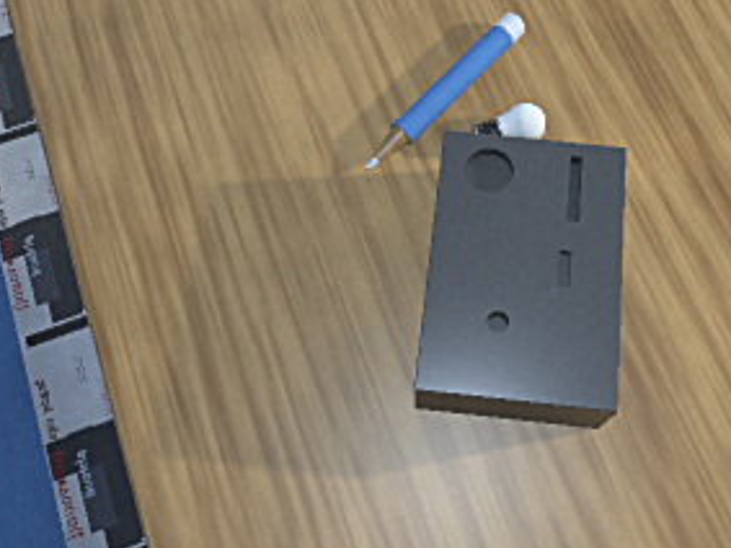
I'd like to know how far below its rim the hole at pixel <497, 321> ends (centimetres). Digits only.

0.8

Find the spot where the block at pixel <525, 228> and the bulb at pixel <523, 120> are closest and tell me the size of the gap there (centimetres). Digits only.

0.9

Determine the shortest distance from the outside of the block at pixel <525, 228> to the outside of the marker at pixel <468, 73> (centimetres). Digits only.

1.8

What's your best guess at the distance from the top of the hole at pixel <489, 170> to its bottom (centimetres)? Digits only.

0.6

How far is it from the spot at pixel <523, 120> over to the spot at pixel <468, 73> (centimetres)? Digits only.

3.8

